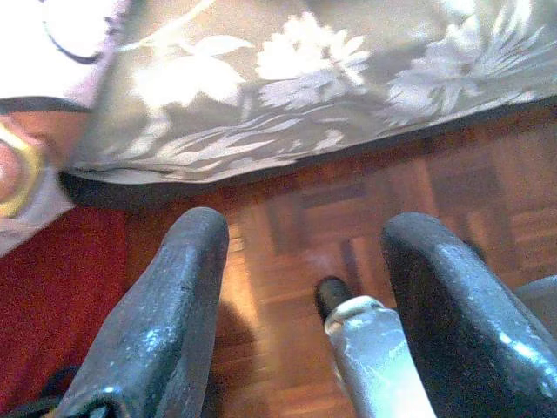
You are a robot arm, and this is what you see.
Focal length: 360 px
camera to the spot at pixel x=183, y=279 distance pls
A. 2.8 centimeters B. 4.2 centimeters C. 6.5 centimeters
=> C
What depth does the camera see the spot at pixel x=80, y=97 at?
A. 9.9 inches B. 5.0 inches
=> A
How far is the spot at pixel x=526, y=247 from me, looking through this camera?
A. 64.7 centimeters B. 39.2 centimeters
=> A
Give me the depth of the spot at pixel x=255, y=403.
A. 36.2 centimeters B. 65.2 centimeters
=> B
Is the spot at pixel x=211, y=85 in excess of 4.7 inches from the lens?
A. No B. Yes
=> B
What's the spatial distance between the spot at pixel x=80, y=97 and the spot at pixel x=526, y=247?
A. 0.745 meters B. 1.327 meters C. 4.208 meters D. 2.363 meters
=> A
